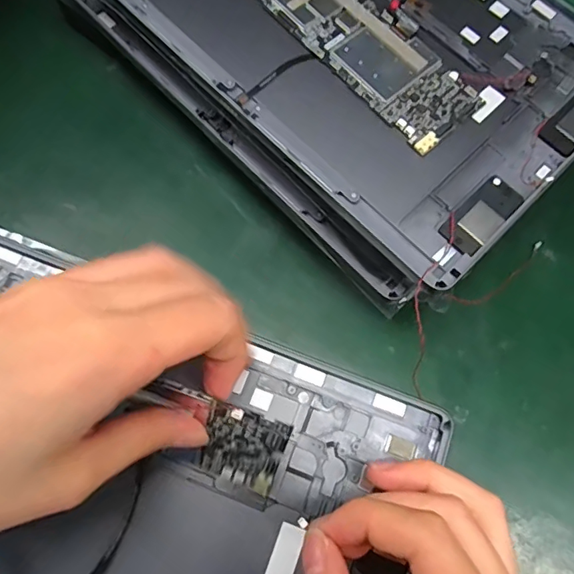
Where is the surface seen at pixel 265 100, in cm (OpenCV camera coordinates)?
(-0.9, -8.8, 23.3)

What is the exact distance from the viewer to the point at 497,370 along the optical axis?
9.83 inches

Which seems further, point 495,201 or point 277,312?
point 277,312

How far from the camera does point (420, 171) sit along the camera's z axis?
0.224 meters

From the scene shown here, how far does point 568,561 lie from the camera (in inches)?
8.70

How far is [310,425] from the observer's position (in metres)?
0.212

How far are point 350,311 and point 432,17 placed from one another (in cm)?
15.5

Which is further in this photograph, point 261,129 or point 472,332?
point 472,332

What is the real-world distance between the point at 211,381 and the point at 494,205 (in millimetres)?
143

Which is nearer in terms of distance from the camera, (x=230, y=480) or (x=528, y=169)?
(x=230, y=480)

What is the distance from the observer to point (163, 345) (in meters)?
0.139

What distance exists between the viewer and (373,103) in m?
0.233

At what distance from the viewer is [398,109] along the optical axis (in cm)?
23.2

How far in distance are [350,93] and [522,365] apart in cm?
16.1

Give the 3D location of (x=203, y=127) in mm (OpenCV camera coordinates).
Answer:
(-43, -84, 261)

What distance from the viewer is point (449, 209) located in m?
0.217

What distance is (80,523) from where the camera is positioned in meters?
0.212

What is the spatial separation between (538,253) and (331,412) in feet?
0.489

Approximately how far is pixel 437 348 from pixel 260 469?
0.111m

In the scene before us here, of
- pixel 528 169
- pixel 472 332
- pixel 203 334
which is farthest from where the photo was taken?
pixel 472 332

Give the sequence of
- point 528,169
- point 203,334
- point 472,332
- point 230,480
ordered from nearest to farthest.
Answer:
point 203,334 → point 230,480 → point 528,169 → point 472,332

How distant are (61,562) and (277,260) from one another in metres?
0.163

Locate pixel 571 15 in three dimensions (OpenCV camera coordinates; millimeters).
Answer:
(148, -141, 251)
